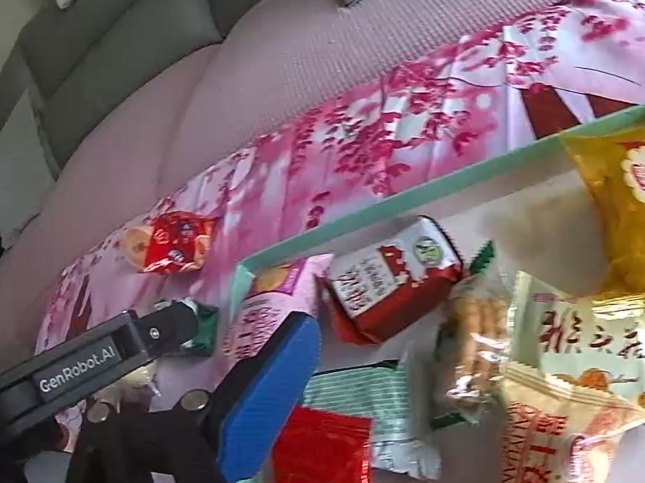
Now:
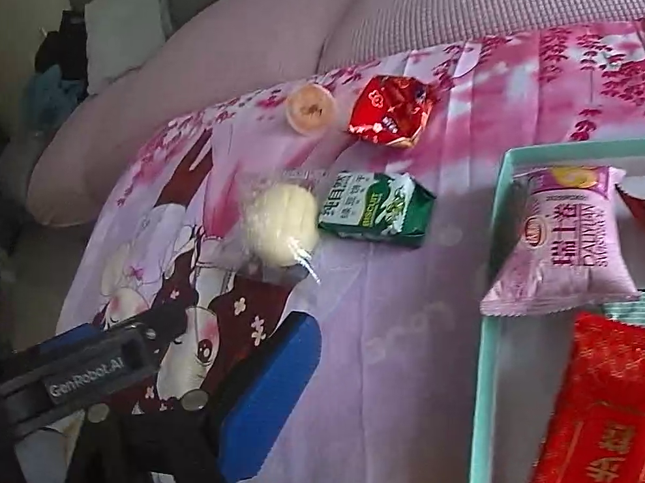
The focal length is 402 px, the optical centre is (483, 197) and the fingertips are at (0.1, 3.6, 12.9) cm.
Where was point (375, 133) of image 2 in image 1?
[165, 267]
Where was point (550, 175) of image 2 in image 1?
[256, 282]
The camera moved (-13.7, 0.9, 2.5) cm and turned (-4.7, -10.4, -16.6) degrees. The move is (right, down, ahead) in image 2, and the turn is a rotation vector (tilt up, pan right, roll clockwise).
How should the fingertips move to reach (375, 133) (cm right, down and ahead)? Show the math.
Match in image 1: (165, 267)
Lens distortion: too large to triangulate
Depth ~ 26.2 cm
Right of the camera ~ -7.3 cm
Down from the camera ~ -4.3 cm
Offset = (right, down, depth) - fingertips = (-7.3, -4.3, 26.2) - (0.1, 3.6, 12.9) = (-7.4, -7.9, 13.3) cm
Is that point where the fingertips would close? no
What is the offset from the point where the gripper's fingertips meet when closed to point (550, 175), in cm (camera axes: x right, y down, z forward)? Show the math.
Match in image 1: (256, 282)
Lens distortion: too large to triangulate
Depth ~ 20.7 cm
Right of the camera = (x - centre x) * depth / focal length = (550 - 483) * 20.7 / 402 = 3.4 cm
Down from the camera = (y - centre y) * depth / focal length = (175 - 197) * 20.7 / 402 = -1.1 cm
Offset = (right, down, depth) - fingertips = (3.4, -1.1, 20.7) - (0.1, 3.6, 12.9) = (3.3, -4.7, 7.8) cm
Is that point where the fingertips would close? no
